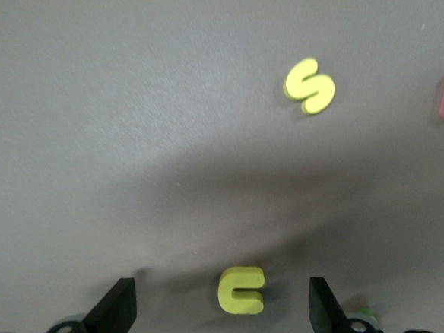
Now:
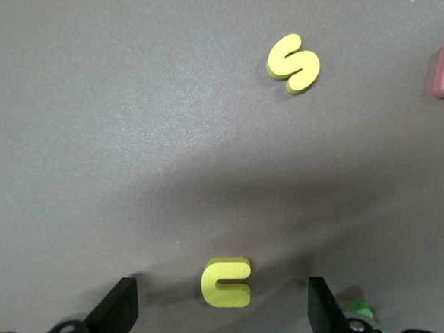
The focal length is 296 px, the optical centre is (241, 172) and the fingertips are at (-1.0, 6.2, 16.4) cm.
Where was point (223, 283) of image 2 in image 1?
[238, 292]
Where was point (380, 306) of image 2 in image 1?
[383, 312]
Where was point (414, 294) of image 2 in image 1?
[416, 301]
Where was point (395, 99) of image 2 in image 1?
[404, 121]
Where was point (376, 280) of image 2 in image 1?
[380, 288]
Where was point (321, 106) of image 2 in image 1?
[335, 127]
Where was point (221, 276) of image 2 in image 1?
[237, 286]
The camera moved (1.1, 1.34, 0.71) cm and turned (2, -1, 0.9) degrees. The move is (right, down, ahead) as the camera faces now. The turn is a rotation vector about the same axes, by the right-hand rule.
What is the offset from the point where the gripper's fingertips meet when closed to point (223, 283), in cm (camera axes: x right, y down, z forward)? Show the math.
Same point in image 1: (238, 292)
Lens distortion: small
With the camera's turn undone = (238, 292) rotated by (-2, 1, -0.9) degrees = (245, 304)
Disparity in x = 245 − 223 = 22 px
Pixels from centre = 245 − 241 = 4 px
Depth = (focal length × move right − pixels from centre × move ahead) ÷ disparity = (296 × 1.1 − 4 × 0.71) ÷ 22 = (325.6 − 2.84) ÷ 22 = 322.76 ÷ 22 = 14.7 cm
Right of the camera = (x − centre x) × depth ÷ focal length = (223 − 241) × 14.7 ÷ 296 = -0.9 cm
Down from the camera = (y − centre y) × depth ÷ focal length = (283 − 172) × 14.7 ÷ 296 = 5.5 cm
From the fingertips = (right, down, depth) − fingertips = (-0.9, 5.5, 14.7) − (-1.0, 6.2, 16.4) = (0.1, -0.7, -1.7) cm
Between the fingers? yes
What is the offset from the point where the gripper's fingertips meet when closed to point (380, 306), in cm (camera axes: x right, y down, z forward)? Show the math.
Same point in image 1: (383, 312)
Lens distortion: small
With the camera's turn undone = (383, 312) rotated by (-2, 1, -0.9) degrees = (394, 324)
Disparity in y = 324 − 306 = 18 px
Pixels from centre = 324 − 172 = 152 px
Depth = (focal length × move down − pixels from centre × move ahead) ÷ disparity = (296 × 1.34 − 152 × 0.71) ÷ 18 = (396.64 − 107.92) ÷ 18 = 288.72 ÷ 18 = 16.0 cm
Right of the camera = (x − centre x) × depth ÷ focal length = (380 − 241) × 16.0 ÷ 296 = 7.5 cm
Down from the camera = (y − centre y) × depth ÷ focal length = (306 − 172) × 16.0 ÷ 296 = 7.2 cm
From the fingertips = (right, down, depth) − fingertips = (7.5, 7.2, 16.0) − (-1.0, 6.2, 16.4) = (8.5, 1.0, -0.4) cm
Between the fingers? no
